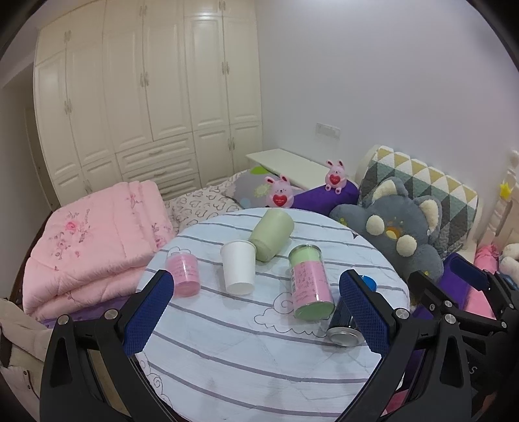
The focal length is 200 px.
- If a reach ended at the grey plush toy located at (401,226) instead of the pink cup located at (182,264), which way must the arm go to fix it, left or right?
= left
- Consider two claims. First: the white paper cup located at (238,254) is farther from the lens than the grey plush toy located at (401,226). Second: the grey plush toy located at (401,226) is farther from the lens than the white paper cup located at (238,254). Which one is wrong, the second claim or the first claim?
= the first claim
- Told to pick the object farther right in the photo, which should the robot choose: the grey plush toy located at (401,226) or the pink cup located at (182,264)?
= the grey plush toy
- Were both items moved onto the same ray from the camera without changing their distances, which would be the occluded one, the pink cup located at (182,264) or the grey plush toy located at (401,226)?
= the grey plush toy
